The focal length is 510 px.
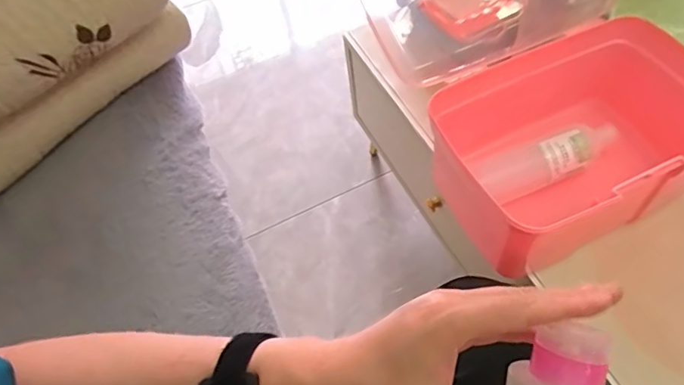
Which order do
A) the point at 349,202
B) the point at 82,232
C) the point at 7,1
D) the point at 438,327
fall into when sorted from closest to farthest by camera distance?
the point at 438,327, the point at 7,1, the point at 82,232, the point at 349,202

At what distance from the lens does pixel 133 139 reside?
0.737 m

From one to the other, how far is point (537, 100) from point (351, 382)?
1.715 ft

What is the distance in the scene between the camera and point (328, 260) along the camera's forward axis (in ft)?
3.404

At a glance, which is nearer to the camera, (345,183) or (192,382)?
(192,382)

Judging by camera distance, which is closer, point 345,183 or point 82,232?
point 82,232

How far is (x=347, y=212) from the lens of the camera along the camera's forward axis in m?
1.077

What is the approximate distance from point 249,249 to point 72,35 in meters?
0.332

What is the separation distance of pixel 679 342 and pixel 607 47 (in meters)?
0.362

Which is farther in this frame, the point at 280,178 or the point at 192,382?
the point at 280,178

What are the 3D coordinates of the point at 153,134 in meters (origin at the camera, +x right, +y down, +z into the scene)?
(-0.262, -0.081, 0.735)

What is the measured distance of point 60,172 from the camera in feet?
2.362

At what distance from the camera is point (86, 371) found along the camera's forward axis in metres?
0.313

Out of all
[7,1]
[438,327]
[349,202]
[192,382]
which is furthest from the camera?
[349,202]

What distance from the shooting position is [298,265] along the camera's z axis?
1.040 metres

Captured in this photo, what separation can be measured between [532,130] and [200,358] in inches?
22.51

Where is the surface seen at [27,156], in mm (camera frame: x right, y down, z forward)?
(-415, -48, 711)

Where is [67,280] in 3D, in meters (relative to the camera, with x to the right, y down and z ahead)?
(-0.324, 0.104, 0.635)

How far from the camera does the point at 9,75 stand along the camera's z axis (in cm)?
60.8

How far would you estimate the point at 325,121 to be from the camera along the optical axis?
1217 mm

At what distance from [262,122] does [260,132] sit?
0.090 ft

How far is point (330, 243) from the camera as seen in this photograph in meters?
1.051

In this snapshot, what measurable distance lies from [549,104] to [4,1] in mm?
666
